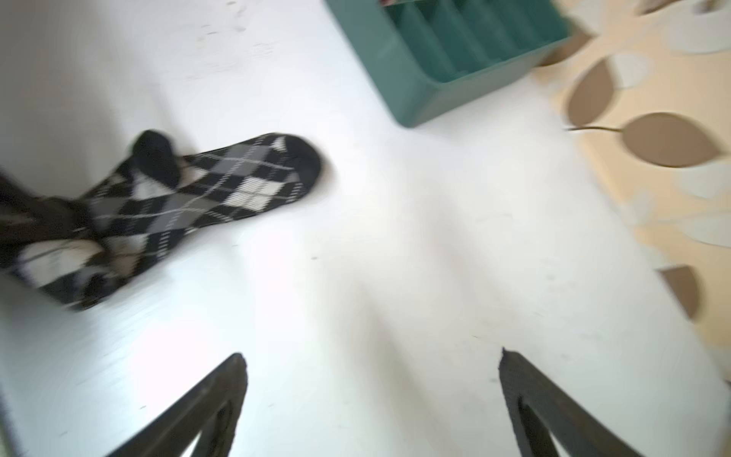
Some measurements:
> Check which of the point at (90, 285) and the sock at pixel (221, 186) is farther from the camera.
the sock at pixel (221, 186)
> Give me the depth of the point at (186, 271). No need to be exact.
22 cm
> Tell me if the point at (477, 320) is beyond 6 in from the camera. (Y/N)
Y
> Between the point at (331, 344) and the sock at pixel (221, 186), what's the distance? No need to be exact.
17 cm
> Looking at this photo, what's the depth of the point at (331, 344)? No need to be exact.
24 cm
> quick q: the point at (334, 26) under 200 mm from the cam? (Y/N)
N
